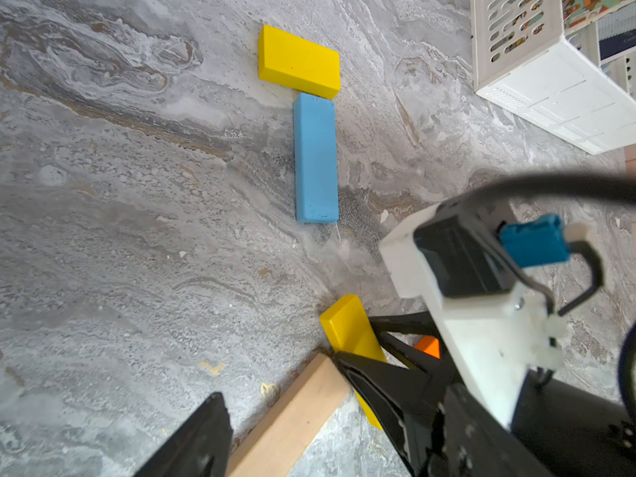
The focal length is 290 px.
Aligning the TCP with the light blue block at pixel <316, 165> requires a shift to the left.
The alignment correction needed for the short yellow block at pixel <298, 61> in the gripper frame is 2.8 centimeters to the left and 9.9 centimeters up.
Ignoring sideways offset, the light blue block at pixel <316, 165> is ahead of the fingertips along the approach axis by 14.2 centimeters.
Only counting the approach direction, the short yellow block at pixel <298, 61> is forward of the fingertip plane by 17.4 centimeters.
